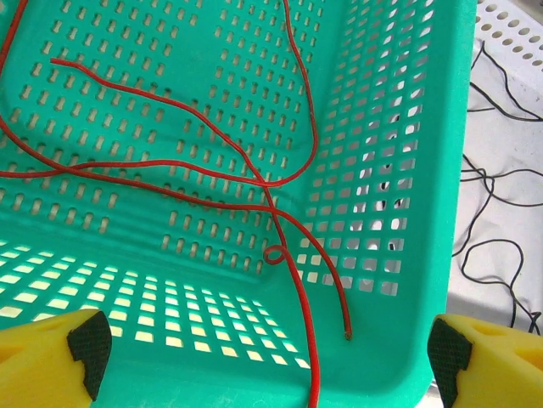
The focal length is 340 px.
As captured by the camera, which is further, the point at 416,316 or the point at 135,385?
the point at 416,316

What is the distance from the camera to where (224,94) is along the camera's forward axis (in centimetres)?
23.5

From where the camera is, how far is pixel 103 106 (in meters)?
0.202

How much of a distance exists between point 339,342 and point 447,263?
61 millimetres

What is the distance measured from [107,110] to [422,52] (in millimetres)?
188

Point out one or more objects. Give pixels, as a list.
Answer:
- red cables [267, 185]

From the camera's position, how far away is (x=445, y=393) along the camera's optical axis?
0.086 m

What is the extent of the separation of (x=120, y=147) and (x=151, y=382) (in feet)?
0.481

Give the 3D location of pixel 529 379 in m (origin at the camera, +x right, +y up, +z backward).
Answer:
(0.048, -0.031, -0.060)

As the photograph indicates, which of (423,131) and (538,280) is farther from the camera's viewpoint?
(538,280)

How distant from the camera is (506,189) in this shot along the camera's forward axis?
0.323 m

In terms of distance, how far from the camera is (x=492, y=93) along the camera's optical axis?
33.6 centimetres

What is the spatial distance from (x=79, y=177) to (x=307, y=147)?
15.2 centimetres

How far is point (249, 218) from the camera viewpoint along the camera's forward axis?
22.6 cm

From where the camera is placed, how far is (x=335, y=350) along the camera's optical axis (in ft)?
0.500

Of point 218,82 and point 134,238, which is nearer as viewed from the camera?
point 134,238

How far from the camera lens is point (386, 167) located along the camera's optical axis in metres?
0.181

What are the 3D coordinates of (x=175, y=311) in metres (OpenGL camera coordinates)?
(-0.040, -0.047, -0.148)
